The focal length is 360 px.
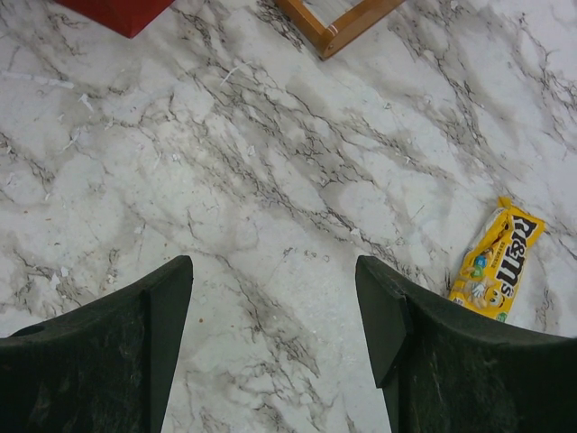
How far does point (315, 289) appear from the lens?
31.7 centimetres

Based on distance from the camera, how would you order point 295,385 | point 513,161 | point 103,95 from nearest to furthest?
point 295,385, point 103,95, point 513,161

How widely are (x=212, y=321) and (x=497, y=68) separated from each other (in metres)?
0.391

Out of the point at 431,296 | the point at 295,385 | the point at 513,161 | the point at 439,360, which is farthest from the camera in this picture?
the point at 513,161

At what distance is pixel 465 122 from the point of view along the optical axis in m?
0.364

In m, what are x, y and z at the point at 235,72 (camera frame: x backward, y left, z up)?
(-0.343, 0.053, 0.141)

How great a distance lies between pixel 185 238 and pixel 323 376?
16.9cm

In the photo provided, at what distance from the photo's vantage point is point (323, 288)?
0.317 metres

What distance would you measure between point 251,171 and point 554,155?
31.8 centimetres

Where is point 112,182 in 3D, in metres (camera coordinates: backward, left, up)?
(-0.312, 0.157, 0.031)

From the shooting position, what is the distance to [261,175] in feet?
1.079

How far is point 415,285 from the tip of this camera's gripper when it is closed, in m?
0.063

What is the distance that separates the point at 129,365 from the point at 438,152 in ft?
1.121

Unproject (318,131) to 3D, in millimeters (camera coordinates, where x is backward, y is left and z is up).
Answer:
(-343, -27, 84)

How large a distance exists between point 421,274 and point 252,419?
195 mm

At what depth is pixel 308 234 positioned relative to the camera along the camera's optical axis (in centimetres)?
32.4

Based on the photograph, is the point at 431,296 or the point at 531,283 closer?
the point at 431,296

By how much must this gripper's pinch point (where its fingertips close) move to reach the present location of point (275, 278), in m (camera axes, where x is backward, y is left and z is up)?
(-0.165, 0.006, -0.035)

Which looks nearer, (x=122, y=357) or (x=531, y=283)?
(x=122, y=357)

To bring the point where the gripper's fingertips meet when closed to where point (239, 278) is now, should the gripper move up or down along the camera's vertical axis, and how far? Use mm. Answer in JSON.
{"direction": "down", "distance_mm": 34}

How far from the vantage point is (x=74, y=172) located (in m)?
0.310

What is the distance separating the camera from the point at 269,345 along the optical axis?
304 mm

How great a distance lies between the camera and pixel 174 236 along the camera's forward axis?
0.310m

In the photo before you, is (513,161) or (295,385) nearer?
(295,385)

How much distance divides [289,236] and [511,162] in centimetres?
24.3

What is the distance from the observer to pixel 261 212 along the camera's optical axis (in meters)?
0.323

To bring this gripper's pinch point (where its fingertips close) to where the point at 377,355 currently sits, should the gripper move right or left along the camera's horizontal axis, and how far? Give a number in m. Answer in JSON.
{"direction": "right", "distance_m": 0.036}
